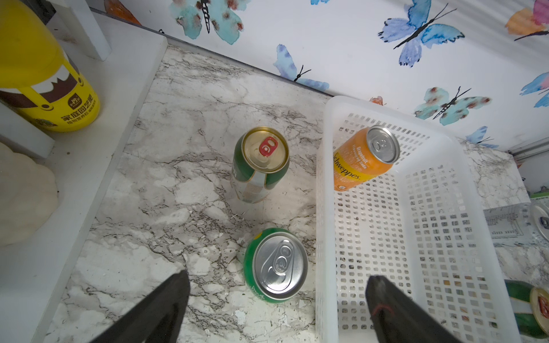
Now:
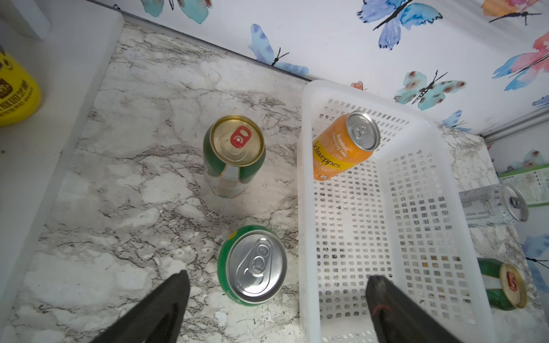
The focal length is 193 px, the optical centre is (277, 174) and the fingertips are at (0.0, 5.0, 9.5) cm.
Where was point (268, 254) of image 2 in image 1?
[290, 255]
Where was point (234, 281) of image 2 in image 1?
[259, 277]
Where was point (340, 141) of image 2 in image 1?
[360, 153]
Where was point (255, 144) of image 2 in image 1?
[281, 153]
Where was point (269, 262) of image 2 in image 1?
[291, 263]
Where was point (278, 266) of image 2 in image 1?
[299, 267]
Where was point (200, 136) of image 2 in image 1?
[228, 145]
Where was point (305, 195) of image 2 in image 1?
[325, 203]
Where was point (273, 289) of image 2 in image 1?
[294, 288]
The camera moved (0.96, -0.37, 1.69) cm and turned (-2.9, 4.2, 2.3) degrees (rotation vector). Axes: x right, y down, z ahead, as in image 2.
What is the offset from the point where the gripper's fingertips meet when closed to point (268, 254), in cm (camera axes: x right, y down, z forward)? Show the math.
Match in image 1: (290, 255)
Lens distortion: small, but non-square pixels can throw off triangulation
Depth: about 16.6 cm
Right of the camera: about -0.7 cm
Down from the camera: about 6.4 cm
From the fingertips = (right, down, depth) - fingertips = (-0.7, 6.4, 16.6) - (0.0, 5.0, 9.5) = (-0.7, 1.4, 7.1) cm
Between the fingers? no
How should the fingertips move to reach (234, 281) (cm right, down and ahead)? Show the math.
Match in image 1: (259, 277)
Lens distortion: small
With the camera's turn undone = (259, 277) rotated by (2.9, -4.2, -2.3) degrees = (249, 266)
Parallax in x = 249 - 234 = 15 px
Pixels from centre = 249 - 277 = -28 px
Depth = (focal length * move right - pixels from centre * move ahead) / parallax = (193 * 0.96 - (-28) * 1.69) / 15 = (185.28 - (-47.32)) / 15 = 232.6 / 15 = 15.5 cm
Right of the camera: about -3.5 cm
Down from the camera: about 8.0 cm
From the fingertips = (right, down, depth) - fingertips = (-3.5, 8.0, 15.5) - (0.0, 5.0, 9.5) = (-3.5, 3.0, 6.0) cm
Between the fingers? no
